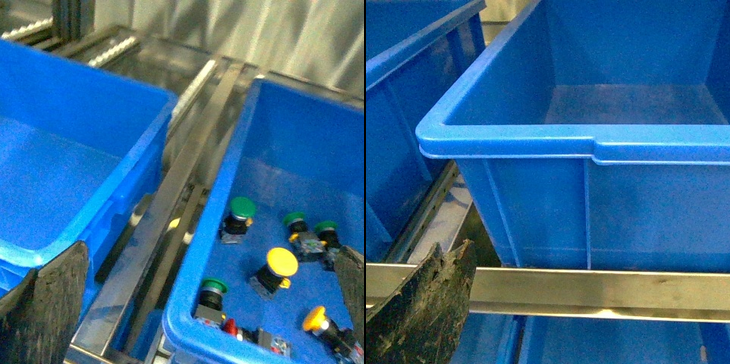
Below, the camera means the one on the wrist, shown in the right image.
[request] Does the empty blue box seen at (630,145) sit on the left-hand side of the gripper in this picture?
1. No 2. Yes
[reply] 1
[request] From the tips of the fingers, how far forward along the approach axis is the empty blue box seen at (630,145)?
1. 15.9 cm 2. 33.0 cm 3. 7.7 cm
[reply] 3
